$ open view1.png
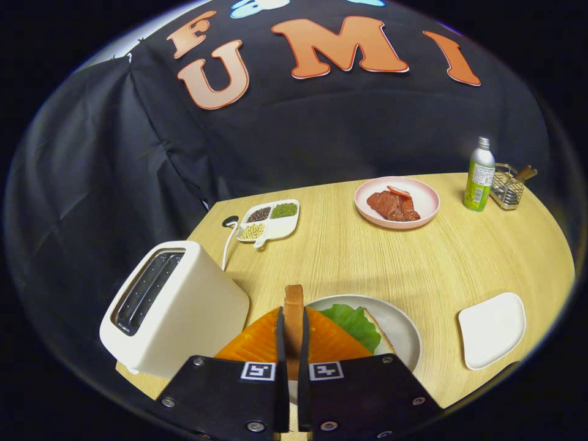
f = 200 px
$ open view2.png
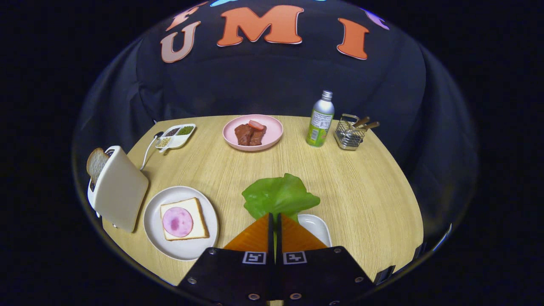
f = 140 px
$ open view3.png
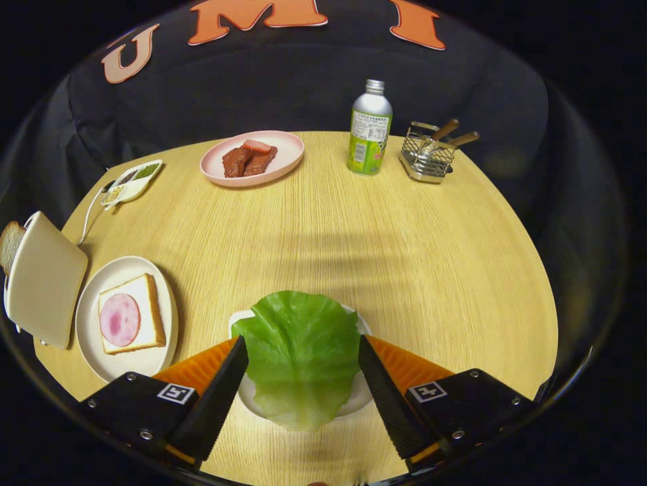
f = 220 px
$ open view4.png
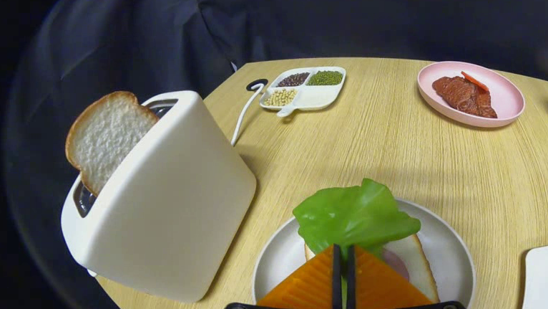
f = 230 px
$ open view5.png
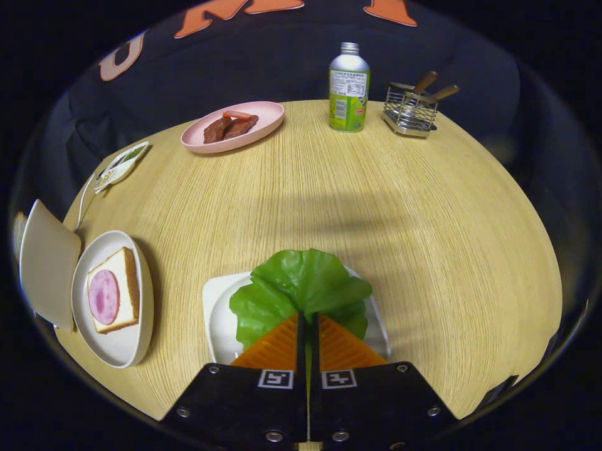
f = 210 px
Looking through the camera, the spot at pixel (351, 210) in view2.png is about 26.2cm away.
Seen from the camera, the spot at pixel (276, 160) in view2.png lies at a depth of 38.5cm.
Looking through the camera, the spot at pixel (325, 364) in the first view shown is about 6.2cm away.
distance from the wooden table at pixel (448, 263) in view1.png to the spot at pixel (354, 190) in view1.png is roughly 36.3cm
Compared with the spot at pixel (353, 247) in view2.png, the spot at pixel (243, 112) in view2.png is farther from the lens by 49.7cm.
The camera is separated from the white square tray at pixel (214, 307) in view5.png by 15.2cm.
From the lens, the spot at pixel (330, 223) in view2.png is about 24.3cm away.
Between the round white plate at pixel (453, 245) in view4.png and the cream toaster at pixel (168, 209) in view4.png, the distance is 24.9cm.
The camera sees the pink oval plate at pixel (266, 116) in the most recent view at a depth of 36.8cm.
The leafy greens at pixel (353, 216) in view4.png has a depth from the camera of 14.1cm.
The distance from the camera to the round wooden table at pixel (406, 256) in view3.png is 26.4cm.
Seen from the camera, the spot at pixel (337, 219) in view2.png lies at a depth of 24.8cm.
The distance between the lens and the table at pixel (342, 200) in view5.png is 22.1cm.
